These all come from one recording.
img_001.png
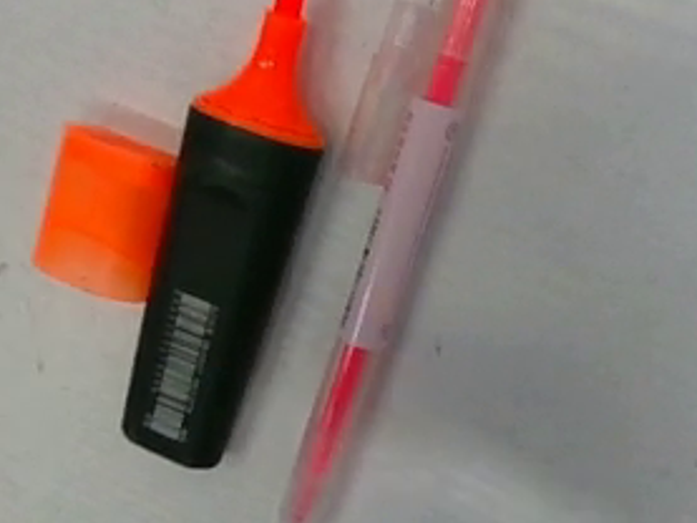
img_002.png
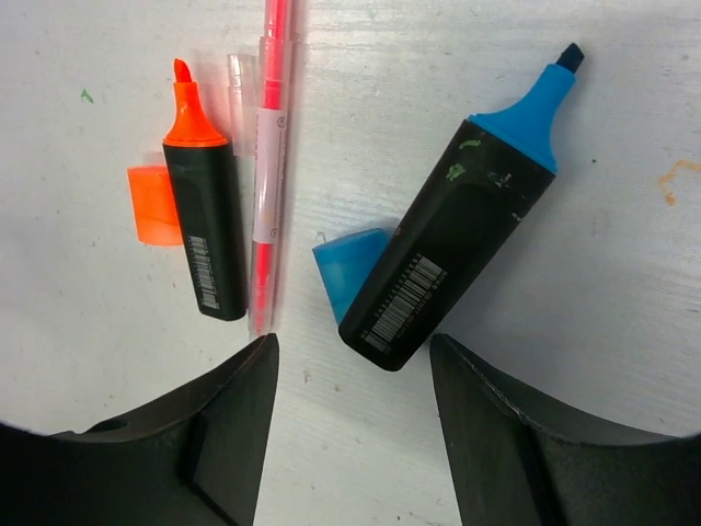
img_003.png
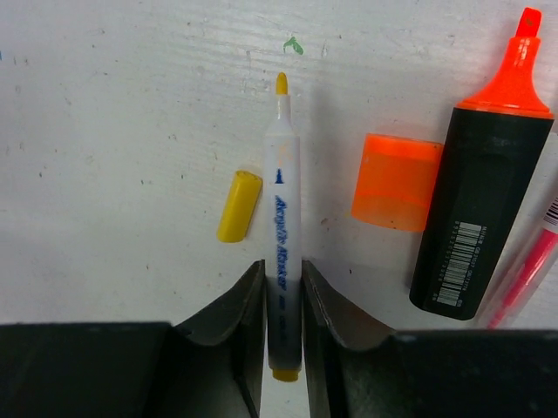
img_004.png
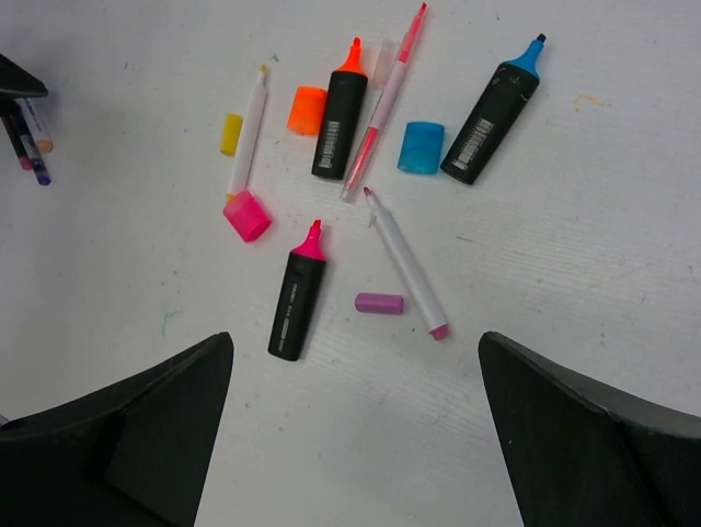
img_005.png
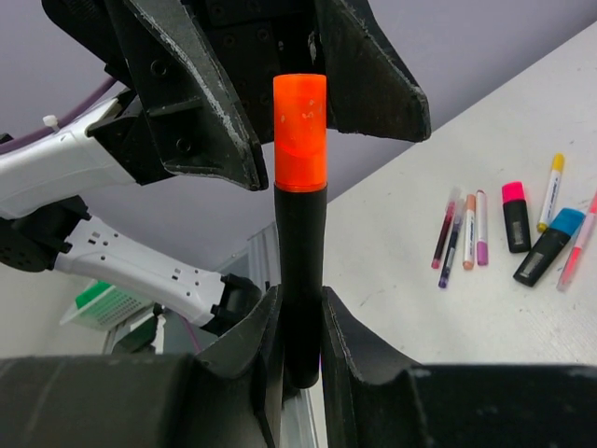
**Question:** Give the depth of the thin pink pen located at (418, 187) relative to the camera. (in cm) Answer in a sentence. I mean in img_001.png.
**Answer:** The thin pink pen located at (418, 187) lies at roughly 19.0 cm from the camera.

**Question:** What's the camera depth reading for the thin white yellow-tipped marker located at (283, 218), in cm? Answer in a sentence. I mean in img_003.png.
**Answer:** The camera sees the thin white yellow-tipped marker located at (283, 218) at a depth of 11.7 cm.

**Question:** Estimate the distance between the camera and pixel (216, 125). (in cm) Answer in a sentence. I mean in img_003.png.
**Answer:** Pixel (216, 125) sits 14.7 cm from the camera.

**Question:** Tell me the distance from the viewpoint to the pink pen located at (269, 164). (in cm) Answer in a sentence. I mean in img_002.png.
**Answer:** Relative to the camera, the pink pen located at (269, 164) sits at a depth of 14.8 cm.

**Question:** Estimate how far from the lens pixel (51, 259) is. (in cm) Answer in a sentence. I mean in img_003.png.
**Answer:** In camera coordinates, pixel (51, 259) has a depth of 20.7 cm.

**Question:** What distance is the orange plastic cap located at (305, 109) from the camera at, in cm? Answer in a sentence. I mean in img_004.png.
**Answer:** The orange plastic cap located at (305, 109) appears at a camera distance of 30.9 cm.

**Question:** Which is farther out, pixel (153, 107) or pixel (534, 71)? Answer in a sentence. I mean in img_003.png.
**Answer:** Out of pixel (153, 107) and pixel (534, 71), the one further from the camera is pixel (153, 107).

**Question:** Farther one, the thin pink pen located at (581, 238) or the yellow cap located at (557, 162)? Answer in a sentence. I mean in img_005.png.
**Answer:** Seen from the camera, of the thin pink pen located at (581, 238) and the yellow cap located at (557, 162) the further one is the yellow cap.

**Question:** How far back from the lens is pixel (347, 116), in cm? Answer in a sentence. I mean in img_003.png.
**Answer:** The image puts pixel (347, 116) at a depth of 12.8 cm.

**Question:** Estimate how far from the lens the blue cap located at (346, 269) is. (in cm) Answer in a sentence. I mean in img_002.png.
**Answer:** The depth at the blue cap located at (346, 269) is 14.1 cm.

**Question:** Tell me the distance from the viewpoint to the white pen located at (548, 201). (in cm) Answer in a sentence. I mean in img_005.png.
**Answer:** From the lens, the white pen located at (548, 201) is about 45.1 cm away.

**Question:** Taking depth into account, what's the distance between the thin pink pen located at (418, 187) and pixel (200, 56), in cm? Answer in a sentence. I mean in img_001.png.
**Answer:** The real-world distance between the thin pink pen located at (418, 187) and pixel (200, 56) is approximately 5.2 cm.

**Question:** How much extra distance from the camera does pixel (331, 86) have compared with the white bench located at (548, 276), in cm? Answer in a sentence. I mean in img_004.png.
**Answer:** The extra depth of pixel (331, 86) over the white bench located at (548, 276) is 4.5 cm.

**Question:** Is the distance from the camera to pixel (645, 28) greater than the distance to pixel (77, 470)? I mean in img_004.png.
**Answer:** Yes

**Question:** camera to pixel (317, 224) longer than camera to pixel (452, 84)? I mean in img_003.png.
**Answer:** Yes

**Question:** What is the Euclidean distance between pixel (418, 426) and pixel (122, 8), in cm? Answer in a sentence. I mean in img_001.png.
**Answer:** Pixel (418, 426) and pixel (122, 8) are 10.4 cm apart.

